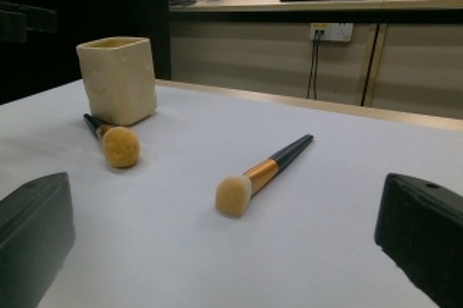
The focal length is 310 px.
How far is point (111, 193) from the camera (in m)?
0.302
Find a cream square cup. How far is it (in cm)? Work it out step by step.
Position in the image: (115, 59)
Endpoints: (85, 85), (154, 76)
Size in the image = sqrt((154 - 85)^2 + (85 - 76)^2) = 70 px
Actual size: about 9.5 cm
Distance from the camera = focal length * actual size / size in the image = 310 * 9.5 / 70 = 42.1 cm
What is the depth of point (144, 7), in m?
1.262
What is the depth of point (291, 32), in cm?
142.2
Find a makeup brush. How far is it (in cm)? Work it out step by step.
Position in the image: (118, 138)
Endpoints: (100, 144), (127, 129)
Size in the image = sqrt((127 - 100)^2 + (144 - 129)^2) = 31 px
Actual size: about 3.3 cm
Distance from the camera = focal length * actual size / size in the image = 310 * 3.3 / 31 = 33.0 cm
